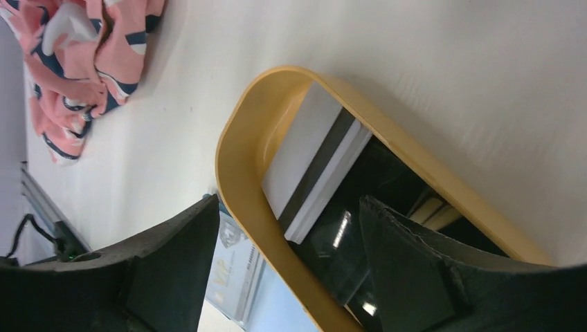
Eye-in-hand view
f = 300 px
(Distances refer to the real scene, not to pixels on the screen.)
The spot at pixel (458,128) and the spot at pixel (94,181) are 0.450 m apart.
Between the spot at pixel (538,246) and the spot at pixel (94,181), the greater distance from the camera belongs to the spot at pixel (94,181).
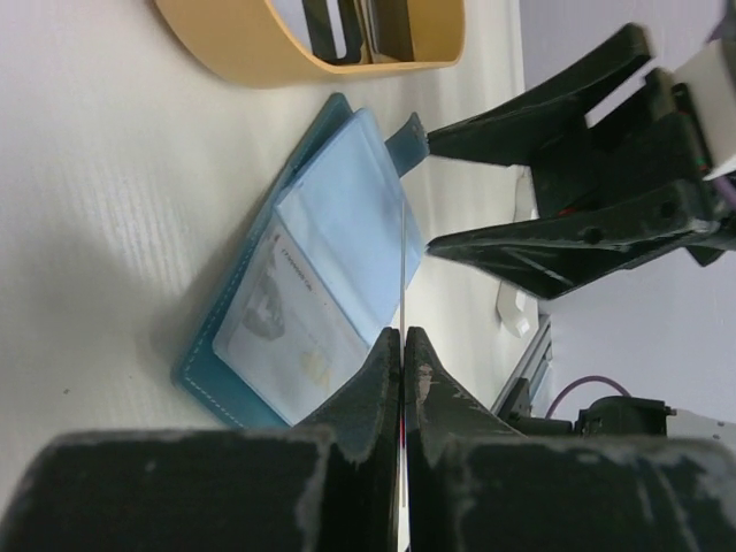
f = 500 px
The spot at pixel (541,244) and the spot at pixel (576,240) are 0.017 m apart.
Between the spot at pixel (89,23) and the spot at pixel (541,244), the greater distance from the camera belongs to the spot at pixel (541,244).
